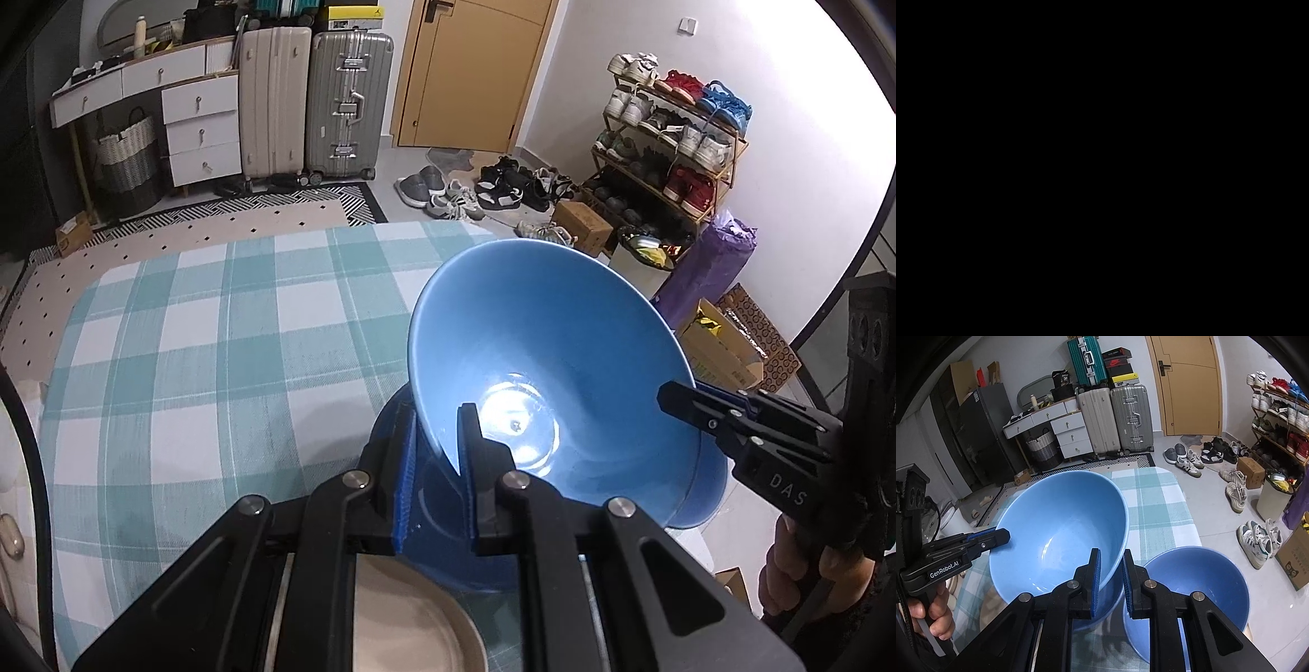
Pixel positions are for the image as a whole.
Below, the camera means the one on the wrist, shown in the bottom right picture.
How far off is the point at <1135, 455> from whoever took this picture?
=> about 170.5cm
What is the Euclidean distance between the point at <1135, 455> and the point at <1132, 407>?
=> about 55.7cm
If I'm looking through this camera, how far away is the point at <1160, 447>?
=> about 178.9cm
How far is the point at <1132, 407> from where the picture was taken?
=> about 135.6cm
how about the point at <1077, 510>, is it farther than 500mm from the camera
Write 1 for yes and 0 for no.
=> 0
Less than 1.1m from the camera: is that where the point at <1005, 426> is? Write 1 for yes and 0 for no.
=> 0
